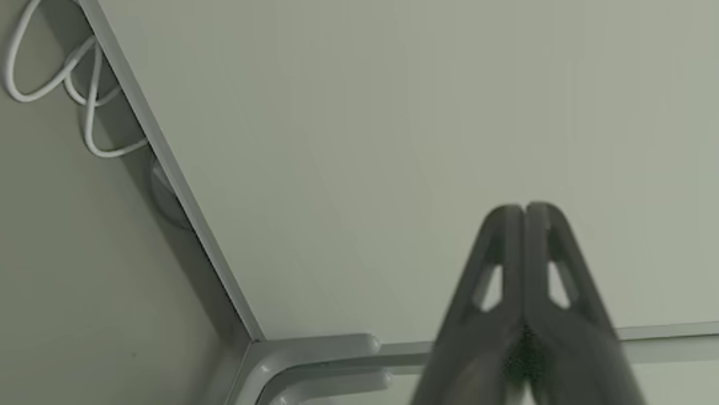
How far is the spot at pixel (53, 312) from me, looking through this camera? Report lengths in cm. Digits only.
76.9
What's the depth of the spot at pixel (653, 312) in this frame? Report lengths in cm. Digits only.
81.6
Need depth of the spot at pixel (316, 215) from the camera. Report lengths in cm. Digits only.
84.1
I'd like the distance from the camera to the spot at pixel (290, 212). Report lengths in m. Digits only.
0.847
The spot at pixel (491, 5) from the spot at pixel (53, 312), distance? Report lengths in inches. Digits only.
21.5
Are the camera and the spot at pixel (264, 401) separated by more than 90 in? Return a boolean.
false
